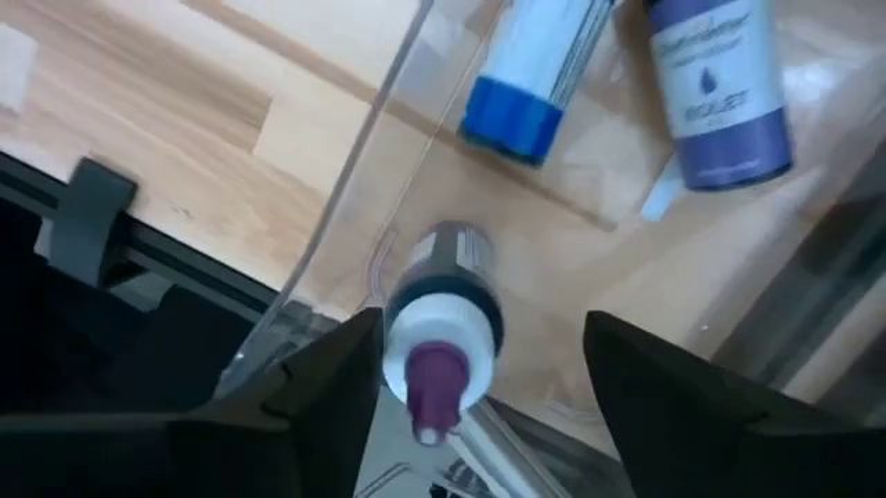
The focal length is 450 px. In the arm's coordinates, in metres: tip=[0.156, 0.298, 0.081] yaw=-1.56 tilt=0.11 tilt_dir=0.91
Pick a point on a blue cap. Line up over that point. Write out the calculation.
Blue cap: pixel (512, 119)
Spot straight below the gripper: (487, 324)
Offset right in the image: about 0.007 m
Offset up in the image: about 0.048 m
Image right, in the arm's axes = (cos(yaw), sin(yaw)) = (cos(-1.56), sin(-1.56)) = (0.011, -1.000)
Image up, in the arm's axes = (-sin(yaw), cos(yaw)) = (1.000, 0.011)
Move = offset right * image right + offset up * image up = 0.007 * (0.011, -1.000) + 0.048 * (1.000, 0.011) = (0.048, -0.006) m
New position = tip + move = (0.156, 0.298) + (0.048, -0.006) = (0.204, 0.292) m
Length of the move = sqrt(0.048^2 + (-0.006)^2) = 0.048 m
Lined up before moving (within 0.02 m)? 0.048 >= 0.02, so no
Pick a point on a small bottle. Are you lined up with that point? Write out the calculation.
Small bottle: pixel (548, 29)
Spot straight below the gripper: (487, 324)
Offset right in the image: about 0.017 m
Offset up in the image: about 0.076 m
Image right, in the arm's axes = (cos(yaw), sin(yaw)) = (cos(-1.56), sin(-1.56)) = (0.011, -1.000)
Image up, in the arm's axes = (-sin(yaw), cos(yaw)) = (1.000, 0.011)
Move = offset right * image right + offset up * image up = 0.017 * (0.011, -1.000) + 0.076 * (1.000, 0.011) = (0.076, -0.016) m
New position = tip + move = (0.156, 0.298) + (0.076, -0.016) = (0.232, 0.282) m
Length of the move = sqrt(0.076^2 + (-0.016)^2) = 0.078 m
Lined up (within 0.02 m)? 0.078 >= 0.02, so no
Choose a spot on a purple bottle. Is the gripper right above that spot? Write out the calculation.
Purple bottle: pixel (715, 56)
Spot straight below the gripper: (487, 324)
Offset right in the image: about 0.071 m
Offset up in the image: about 0.068 m
Image right, in the arm's axes = (cos(yaw), sin(yaw)) = (cos(-1.56), sin(-1.56)) = (0.011, -1.000)
Image up, in the arm's axes = (-sin(yaw), cos(yaw)) = (1.000, 0.011)
Move = offset right * image right + offset up * image up = 0.071 * (0.011, -1.000) + 0.068 * (1.000, 0.011) = (0.069, -0.070) m
New position = tip + move = (0.156, 0.298) + (0.069, -0.070) = (0.225, 0.228) m
Length of the move = sqrt(0.069^2 + (-0.070)^2) = 0.098 m
Lined up (within 0.02 m)? 0.098 >= 0.02, so no
